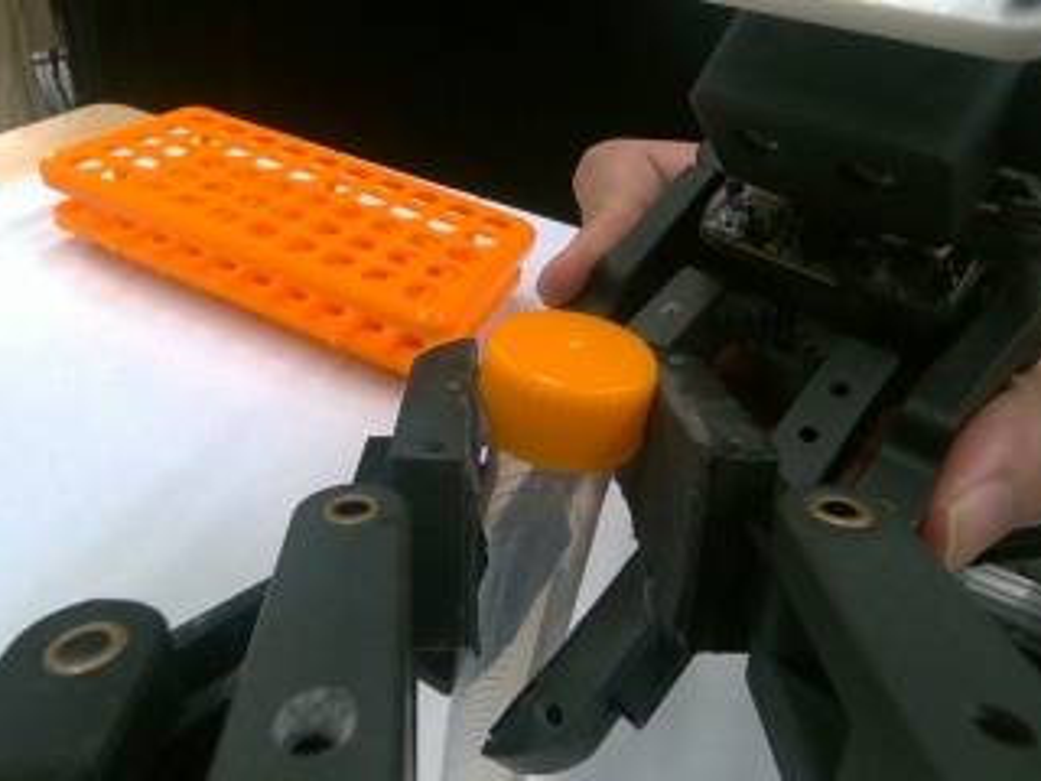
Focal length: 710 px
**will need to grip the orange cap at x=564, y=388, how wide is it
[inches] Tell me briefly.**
The orange cap at x=564, y=388: about 0.9 inches.

